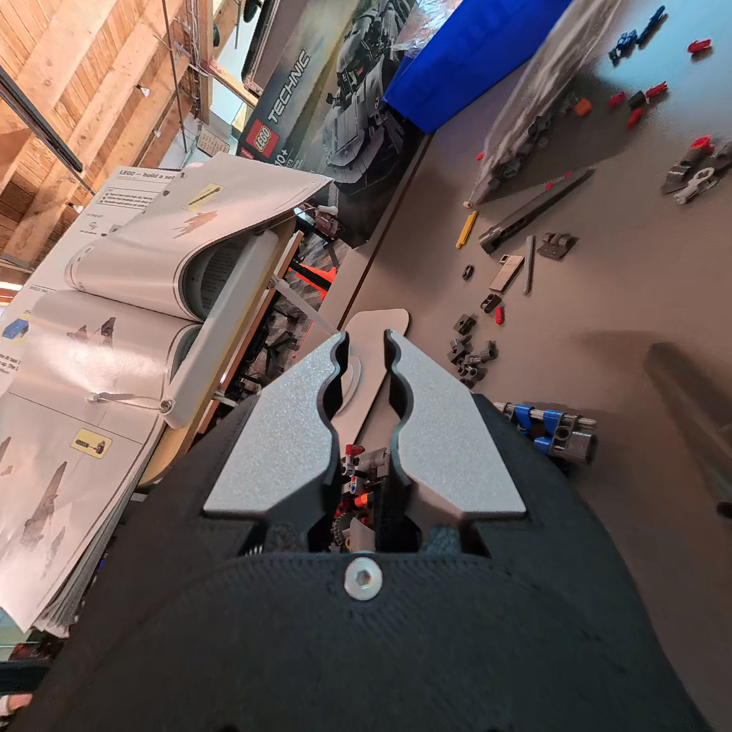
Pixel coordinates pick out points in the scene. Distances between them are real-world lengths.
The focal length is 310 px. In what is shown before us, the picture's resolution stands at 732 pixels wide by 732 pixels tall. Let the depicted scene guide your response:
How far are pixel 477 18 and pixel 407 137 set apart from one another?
0.226 metres

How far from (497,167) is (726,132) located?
0.560 feet

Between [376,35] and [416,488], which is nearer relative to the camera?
[416,488]

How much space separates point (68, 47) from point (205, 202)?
512.8cm

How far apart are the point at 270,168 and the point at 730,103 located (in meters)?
0.392

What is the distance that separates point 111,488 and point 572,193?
0.437 m

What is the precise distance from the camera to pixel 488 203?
12.69 inches

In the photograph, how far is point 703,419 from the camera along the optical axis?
12.7 centimetres

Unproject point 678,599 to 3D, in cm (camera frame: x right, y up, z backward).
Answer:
(11.5, -8.7, -11.4)

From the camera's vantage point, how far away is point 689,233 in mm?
161

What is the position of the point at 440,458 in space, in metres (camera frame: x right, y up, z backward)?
(0.018, -0.022, -0.074)

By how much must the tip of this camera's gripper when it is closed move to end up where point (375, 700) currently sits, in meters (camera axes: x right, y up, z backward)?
(0.001, -0.057, 0.114)

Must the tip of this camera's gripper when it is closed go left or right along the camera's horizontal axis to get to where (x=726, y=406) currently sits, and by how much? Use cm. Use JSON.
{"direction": "right", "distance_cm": 14.5}

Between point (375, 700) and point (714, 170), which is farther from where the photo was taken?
point (714, 170)

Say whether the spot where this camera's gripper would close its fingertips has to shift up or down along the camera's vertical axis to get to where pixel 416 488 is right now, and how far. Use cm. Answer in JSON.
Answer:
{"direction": "down", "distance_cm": 4.3}

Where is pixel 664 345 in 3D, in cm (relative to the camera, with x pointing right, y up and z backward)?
(14.3, 1.0, -14.7)

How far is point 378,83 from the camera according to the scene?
534mm

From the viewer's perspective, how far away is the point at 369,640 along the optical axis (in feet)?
0.141

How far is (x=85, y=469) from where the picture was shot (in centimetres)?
26.2

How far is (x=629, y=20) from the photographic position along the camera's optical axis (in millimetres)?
266

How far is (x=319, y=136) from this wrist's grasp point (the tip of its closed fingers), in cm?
52.8

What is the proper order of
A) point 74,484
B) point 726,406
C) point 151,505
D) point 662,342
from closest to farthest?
point 151,505, point 726,406, point 662,342, point 74,484

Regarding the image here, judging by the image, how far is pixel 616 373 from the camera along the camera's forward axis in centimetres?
16.1

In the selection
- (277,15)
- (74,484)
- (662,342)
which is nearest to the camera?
(662,342)

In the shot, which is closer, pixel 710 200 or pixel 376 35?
pixel 710 200

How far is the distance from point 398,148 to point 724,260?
57.1cm

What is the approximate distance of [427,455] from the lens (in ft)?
0.245
